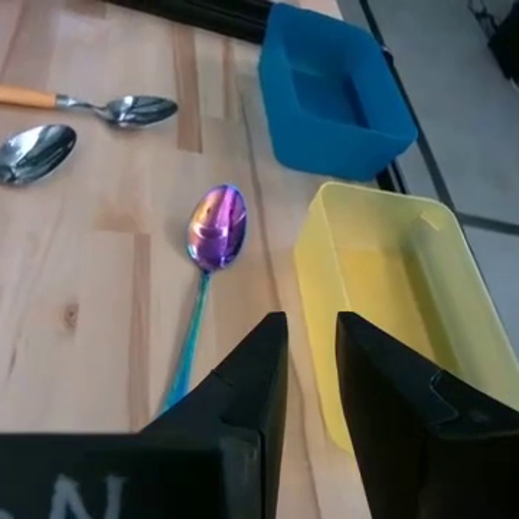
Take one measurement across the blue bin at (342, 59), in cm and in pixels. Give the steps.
True size ≈ 15.6 cm
Edge pixels: (259, 80), (409, 112)
Size in the image = sqrt((409 - 259)^2 + (112 - 80)^2) = 153 px
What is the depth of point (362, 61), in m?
0.540
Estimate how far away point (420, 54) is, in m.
2.844
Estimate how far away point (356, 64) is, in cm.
54.7
